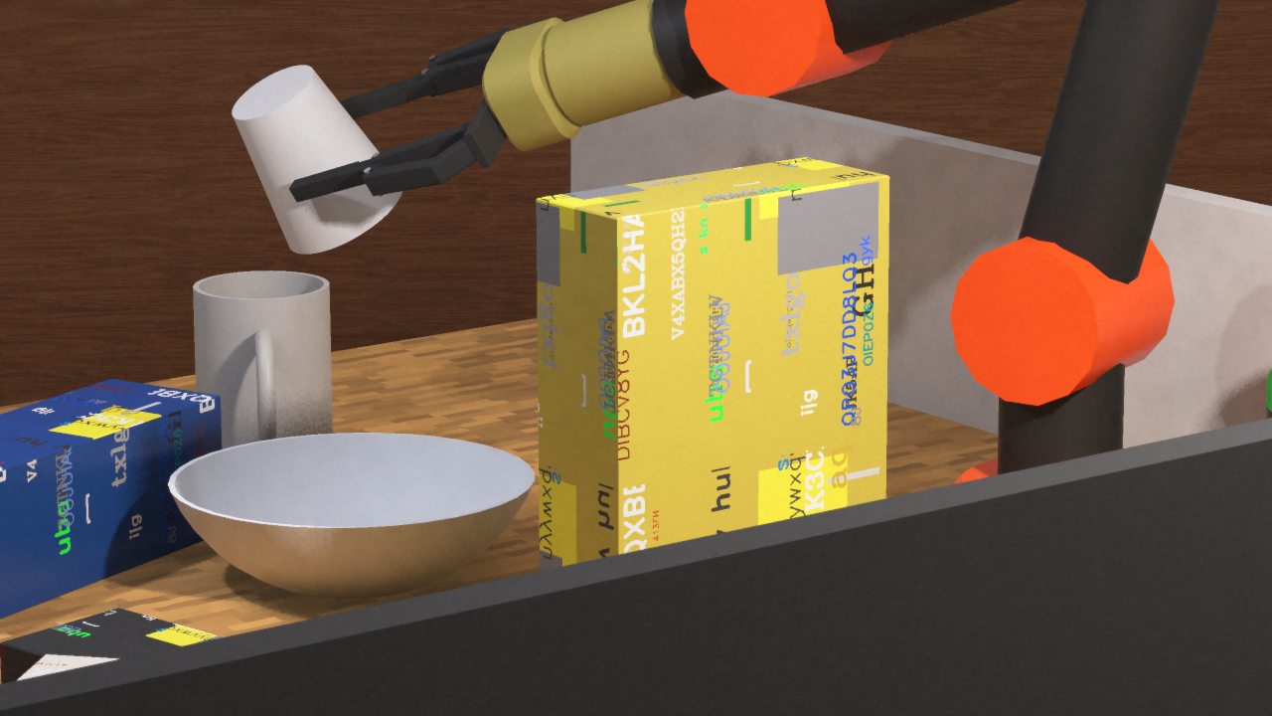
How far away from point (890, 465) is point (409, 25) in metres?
2.694

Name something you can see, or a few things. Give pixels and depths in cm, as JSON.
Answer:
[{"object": "mug", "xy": [265, 353], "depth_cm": 213.4}, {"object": "bowl", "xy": [352, 497], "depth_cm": 211.7}]

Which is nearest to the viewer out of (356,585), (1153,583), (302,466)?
(1153,583)

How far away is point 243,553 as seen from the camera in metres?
1.984

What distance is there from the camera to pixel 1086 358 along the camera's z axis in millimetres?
2020

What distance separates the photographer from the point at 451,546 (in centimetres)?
198.4

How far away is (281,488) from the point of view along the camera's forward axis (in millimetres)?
2109

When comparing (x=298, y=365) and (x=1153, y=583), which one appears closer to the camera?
(x=1153, y=583)

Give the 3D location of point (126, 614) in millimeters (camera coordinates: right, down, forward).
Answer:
(-238, 120, 1895)

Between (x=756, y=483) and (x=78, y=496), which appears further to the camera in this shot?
(x=78, y=496)

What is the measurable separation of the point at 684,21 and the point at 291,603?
0.389m

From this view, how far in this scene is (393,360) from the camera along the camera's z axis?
2.507 metres

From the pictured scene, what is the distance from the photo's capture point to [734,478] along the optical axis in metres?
1.845

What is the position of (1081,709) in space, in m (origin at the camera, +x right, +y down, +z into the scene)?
(0.144, 0.113, 1.309)

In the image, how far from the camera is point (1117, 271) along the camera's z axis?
2036mm

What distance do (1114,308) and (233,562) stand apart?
0.457 metres

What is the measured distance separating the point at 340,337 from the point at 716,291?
10.396 feet

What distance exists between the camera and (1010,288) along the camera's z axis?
2.035 metres
